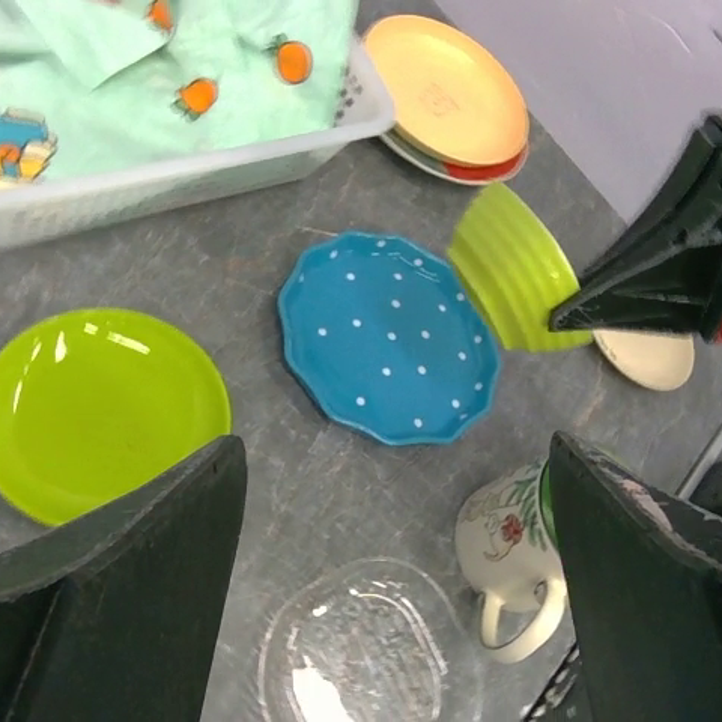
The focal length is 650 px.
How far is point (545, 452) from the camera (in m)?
0.581
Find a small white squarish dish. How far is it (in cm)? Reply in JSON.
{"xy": [652, 357], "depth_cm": 69.5}
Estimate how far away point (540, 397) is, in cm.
60.6
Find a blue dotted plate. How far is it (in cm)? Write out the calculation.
Location: (390, 345)
Edge pixels: (325, 244), (447, 443)
Span in pixels = √((447 - 325)² + (443 - 244)²) = 233 px
Actual span ≈ 19.3 cm
Depth = focal length × actual span / span in pixels = 650 × 19.3 / 233 = 53.8 cm
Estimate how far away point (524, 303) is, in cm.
35.7
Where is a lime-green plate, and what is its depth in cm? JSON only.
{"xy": [103, 397], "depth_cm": 42.4}
